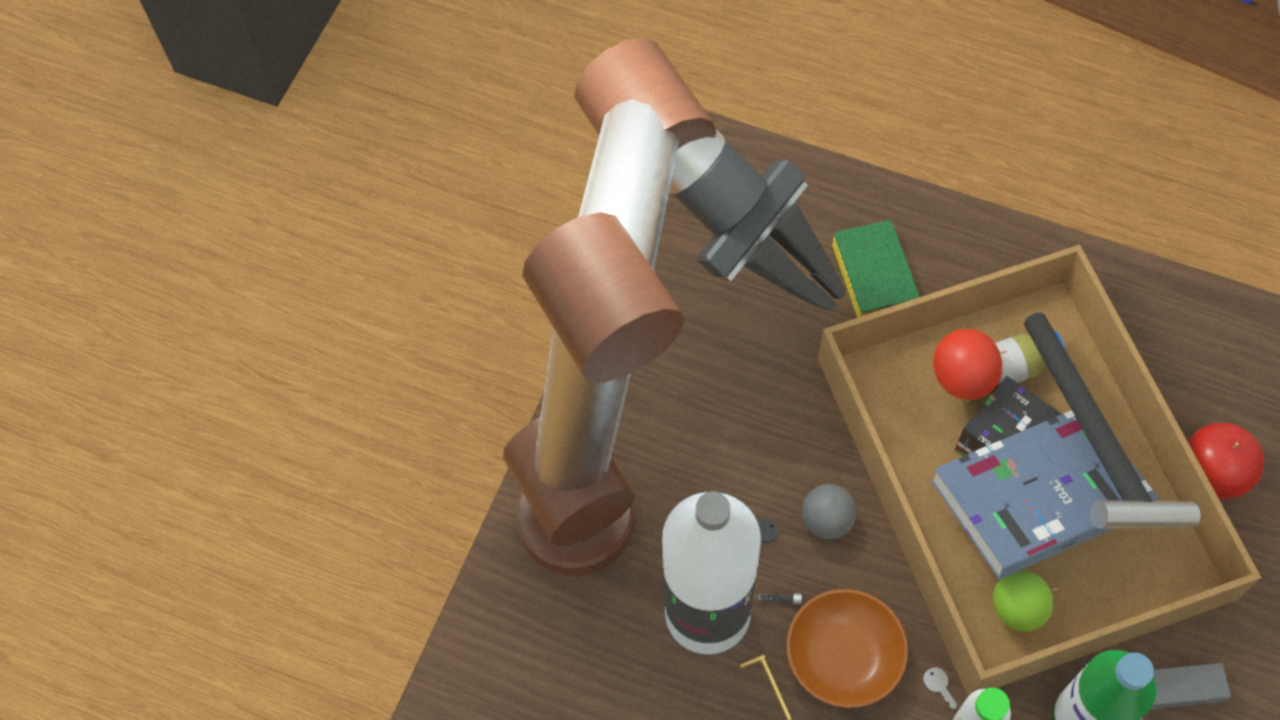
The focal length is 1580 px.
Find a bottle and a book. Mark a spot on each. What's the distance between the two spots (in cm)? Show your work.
Bottle: at (1109, 689), depth ~ 142.2 cm
Book: at (1029, 493), depth ~ 158.3 cm
Difference across the image ~ 16.6 cm
Depth difference = 158.3 - 142.2 = 16.1 cm
Straight-line distance = sqrt(difference across the image**2 + depth difference**2) = sqrt(16.6**2 + 16.1**2) = 23.1 cm
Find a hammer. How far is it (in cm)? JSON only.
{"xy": [1107, 447], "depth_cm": 157.1}
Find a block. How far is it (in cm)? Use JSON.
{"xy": [1190, 685], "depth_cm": 156.5}
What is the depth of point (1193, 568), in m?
1.633
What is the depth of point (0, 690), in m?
2.561
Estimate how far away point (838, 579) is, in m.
1.641
